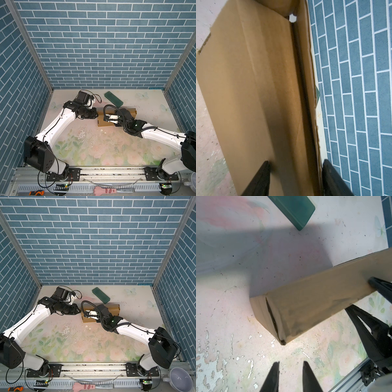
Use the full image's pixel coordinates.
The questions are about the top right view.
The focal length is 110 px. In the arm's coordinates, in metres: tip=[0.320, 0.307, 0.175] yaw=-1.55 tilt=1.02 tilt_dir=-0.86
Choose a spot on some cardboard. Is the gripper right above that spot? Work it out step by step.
Cardboard: pixel (250, 85)
Spot straight below the gripper: (293, 165)
Offset right in the picture ≈ -0.035 m
Offset up in the picture ≈ 0.061 m
Picture right, in the arm's axes = (cos(yaw), sin(yaw)) = (cos(-1.55), sin(-1.55)) = (0.021, -1.000)
Picture up, in the arm's axes = (-sin(yaw), cos(yaw)) = (1.000, 0.021)
Move = offset right × picture right + offset up × picture up = -0.035 × (0.021, -1.000) + 0.061 × (1.000, 0.021) = (0.060, 0.036) m
Goal = tip + move = (0.320, 0.307) + (0.060, 0.036) = (0.380, 0.343) m
Distance to move = √(0.060² + 0.036²) = 0.070 m
Lined up (within 0.02 m)? 0.070 ≥ 0.02, so no
